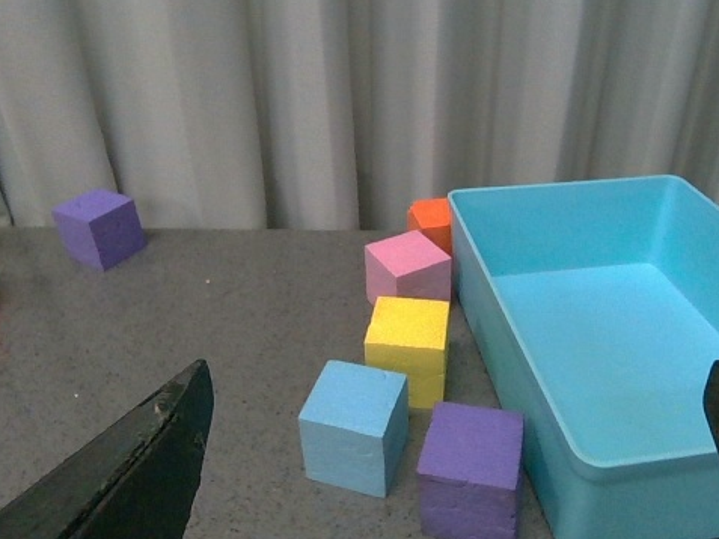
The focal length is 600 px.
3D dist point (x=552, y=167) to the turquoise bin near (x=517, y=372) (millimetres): 337
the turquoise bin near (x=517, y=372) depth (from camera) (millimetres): 398
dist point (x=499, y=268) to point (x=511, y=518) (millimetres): 310
